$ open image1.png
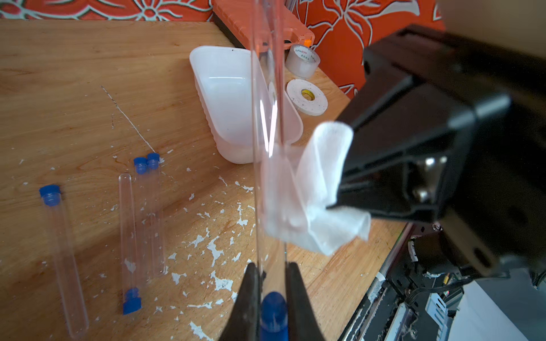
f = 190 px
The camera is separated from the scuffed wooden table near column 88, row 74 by 33.6 centimeters.
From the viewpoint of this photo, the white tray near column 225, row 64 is 42.0 centimeters away.
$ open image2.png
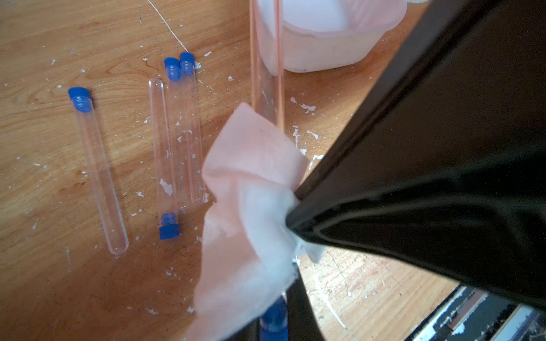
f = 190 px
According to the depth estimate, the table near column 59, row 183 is 18.0 centimeters from the camera.
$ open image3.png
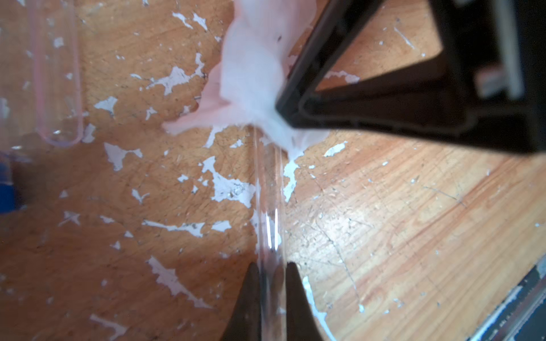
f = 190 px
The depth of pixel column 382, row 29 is 13.0 centimeters.
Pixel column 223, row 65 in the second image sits 23.6 centimeters from the camera.
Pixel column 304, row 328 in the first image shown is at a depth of 6.0 centimeters.
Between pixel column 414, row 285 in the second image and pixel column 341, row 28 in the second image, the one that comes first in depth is pixel column 414, row 285 in the second image.
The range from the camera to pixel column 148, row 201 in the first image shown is 26.5 centimeters.
